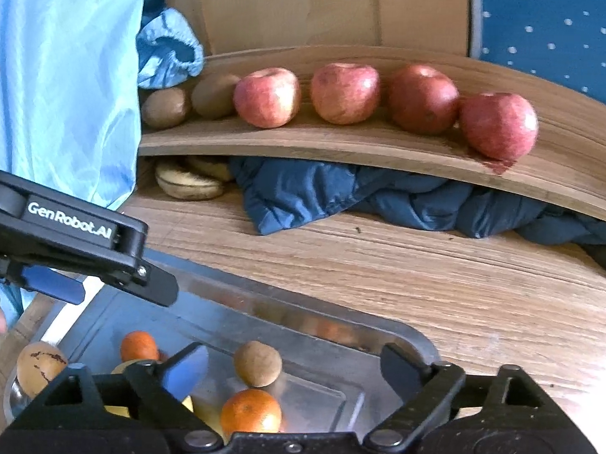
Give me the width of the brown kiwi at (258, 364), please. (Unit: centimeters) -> It's about 2.7cm across.
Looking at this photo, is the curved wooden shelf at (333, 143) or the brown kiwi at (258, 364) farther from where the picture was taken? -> That's the curved wooden shelf.
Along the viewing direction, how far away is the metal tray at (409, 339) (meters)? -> Looks like 0.180m.
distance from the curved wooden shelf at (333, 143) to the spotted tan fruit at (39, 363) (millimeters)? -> Somewhere around 290mm.
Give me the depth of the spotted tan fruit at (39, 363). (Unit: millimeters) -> Roughly 166mm from the viewpoint.
